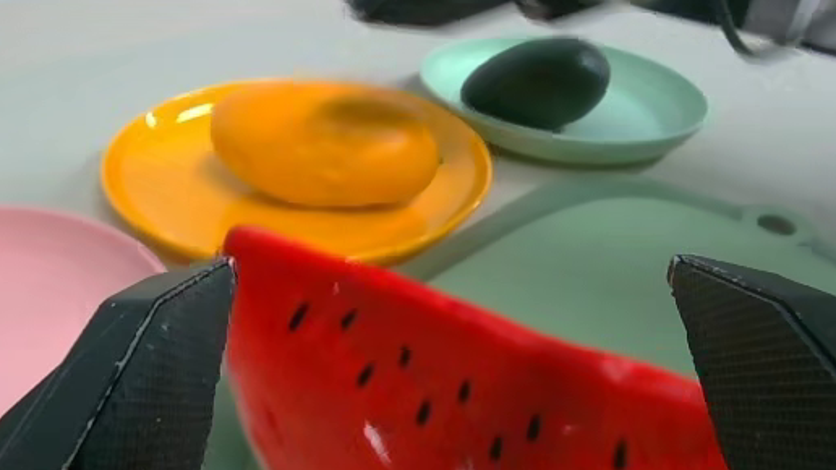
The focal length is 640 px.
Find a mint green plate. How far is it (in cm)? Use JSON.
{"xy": [640, 115], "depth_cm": 43.2}
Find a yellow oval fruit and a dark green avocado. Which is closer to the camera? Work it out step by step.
Yellow oval fruit: pixel (324, 143), depth ~ 28.9 cm
Dark green avocado: pixel (535, 80), depth ~ 38.9 cm
Comparison: 28.9 < 38.9
Closer: yellow oval fruit
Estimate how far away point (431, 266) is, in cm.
27.6
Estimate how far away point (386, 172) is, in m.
0.295
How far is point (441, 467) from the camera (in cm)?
14.7
